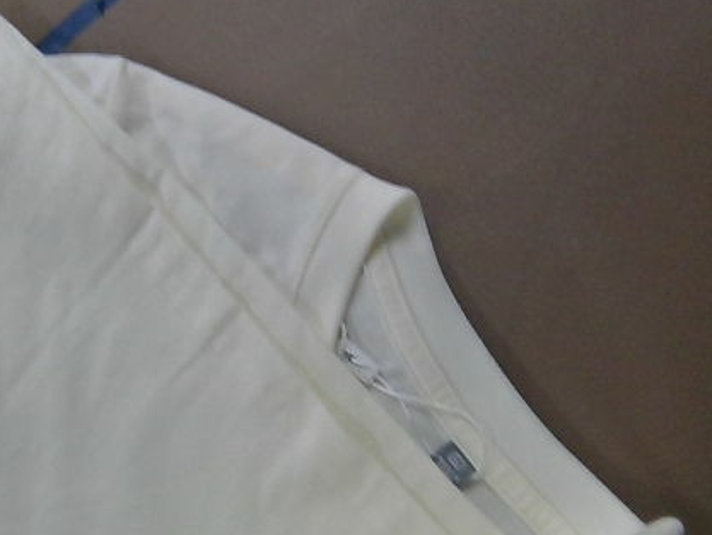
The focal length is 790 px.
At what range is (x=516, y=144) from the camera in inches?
11.26

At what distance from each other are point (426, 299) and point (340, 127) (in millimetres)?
73

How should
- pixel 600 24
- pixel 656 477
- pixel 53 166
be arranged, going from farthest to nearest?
pixel 53 166 > pixel 600 24 > pixel 656 477

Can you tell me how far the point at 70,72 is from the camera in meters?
0.315

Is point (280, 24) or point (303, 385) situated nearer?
point (303, 385)

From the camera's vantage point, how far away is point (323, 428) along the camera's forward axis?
281 millimetres

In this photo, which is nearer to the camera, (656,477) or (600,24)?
(656,477)

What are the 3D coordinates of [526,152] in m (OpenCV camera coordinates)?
(0.059, -0.040, 0.285)

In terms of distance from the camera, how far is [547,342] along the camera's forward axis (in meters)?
0.276

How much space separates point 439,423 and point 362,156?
0.331 feet

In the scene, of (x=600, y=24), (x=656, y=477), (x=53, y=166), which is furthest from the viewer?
(x=53, y=166)

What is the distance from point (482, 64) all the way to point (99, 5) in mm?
162

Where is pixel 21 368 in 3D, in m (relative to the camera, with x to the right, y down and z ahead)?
(-0.134, 0.040, 0.306)

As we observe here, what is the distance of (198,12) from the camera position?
31.6 cm

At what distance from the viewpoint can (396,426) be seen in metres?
0.279

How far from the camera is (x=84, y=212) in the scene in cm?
30.4

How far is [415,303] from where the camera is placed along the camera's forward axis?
0.938 feet

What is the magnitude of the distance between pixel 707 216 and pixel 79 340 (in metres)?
0.230

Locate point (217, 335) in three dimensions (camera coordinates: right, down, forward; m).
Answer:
(-0.052, 0.026, 0.292)

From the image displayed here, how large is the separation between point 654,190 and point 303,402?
0.140 meters

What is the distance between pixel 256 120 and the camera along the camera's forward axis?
0.302 meters

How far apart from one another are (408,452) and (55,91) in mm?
199

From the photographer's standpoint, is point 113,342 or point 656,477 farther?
point 113,342
